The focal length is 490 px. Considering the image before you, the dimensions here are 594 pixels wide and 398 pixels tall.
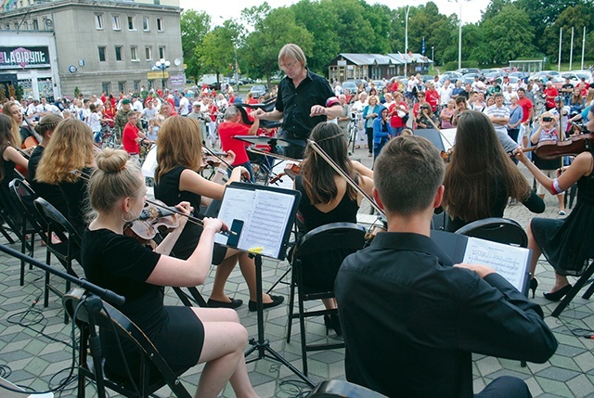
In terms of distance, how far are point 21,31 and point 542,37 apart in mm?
68926

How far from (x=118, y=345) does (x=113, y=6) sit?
56657mm

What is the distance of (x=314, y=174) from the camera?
11.7ft

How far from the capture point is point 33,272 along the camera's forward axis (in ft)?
18.2

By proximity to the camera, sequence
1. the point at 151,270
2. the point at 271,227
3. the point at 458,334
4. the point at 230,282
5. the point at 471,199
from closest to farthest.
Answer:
the point at 458,334 → the point at 151,270 → the point at 271,227 → the point at 471,199 → the point at 230,282

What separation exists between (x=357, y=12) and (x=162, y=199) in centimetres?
7506

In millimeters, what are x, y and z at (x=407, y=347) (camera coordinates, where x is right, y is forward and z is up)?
(349, 1547, -467)

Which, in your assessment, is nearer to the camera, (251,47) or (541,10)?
(251,47)

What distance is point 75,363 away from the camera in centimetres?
350

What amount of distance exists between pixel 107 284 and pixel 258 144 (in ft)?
9.17

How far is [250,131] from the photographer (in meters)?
8.09

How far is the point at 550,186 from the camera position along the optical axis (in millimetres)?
3969

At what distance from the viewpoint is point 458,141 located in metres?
3.48

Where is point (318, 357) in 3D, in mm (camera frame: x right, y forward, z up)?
(159, 3576, -1154)

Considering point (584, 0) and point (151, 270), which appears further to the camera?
point (584, 0)

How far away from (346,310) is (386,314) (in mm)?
165

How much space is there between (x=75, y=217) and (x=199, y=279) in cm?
251

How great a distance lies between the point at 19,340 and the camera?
157 inches

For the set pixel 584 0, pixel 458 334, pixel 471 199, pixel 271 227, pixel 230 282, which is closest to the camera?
pixel 458 334

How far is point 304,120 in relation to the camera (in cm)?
549

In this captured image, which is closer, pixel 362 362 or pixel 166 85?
pixel 362 362

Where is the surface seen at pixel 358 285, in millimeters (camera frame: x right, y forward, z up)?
(203, 1616, -284)

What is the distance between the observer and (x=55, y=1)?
49.5 meters
